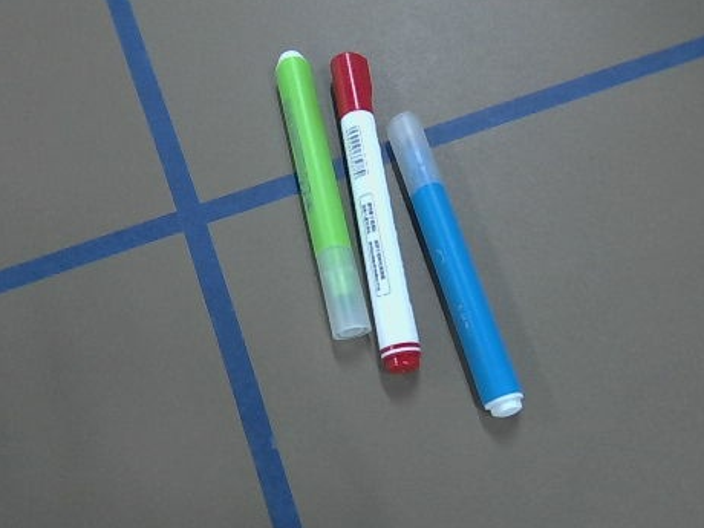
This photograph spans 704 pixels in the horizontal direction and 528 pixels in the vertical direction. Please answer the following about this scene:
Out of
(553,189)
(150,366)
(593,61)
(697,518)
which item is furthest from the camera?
(593,61)

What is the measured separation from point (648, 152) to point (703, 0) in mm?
90

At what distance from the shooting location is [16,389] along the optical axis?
28.2 centimetres

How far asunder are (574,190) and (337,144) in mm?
105

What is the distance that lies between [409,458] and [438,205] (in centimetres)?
10.1

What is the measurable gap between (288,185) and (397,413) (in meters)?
0.109

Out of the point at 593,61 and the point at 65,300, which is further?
the point at 593,61

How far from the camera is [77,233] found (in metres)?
0.306

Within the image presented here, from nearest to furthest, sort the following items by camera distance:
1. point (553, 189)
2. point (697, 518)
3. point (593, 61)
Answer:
point (697, 518), point (553, 189), point (593, 61)

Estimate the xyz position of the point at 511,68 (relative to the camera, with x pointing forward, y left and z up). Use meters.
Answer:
(0.327, -0.073, 0.090)

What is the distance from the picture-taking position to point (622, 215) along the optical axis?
0.297 metres

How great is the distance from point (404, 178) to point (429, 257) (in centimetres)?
3.6

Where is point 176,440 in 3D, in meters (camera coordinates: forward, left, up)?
(0.271, 0.067, -0.067)

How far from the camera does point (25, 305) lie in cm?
29.5

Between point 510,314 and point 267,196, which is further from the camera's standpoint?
point 267,196

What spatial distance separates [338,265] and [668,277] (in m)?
0.135

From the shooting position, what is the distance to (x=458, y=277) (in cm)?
27.8

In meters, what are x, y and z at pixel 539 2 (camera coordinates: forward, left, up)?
(0.340, -0.089, 0.124)

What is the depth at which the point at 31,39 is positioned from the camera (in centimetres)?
34.6

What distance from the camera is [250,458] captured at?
0.876 feet

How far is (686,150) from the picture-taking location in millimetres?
307

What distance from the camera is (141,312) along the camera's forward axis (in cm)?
29.2

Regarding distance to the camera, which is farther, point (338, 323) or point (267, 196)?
point (267, 196)
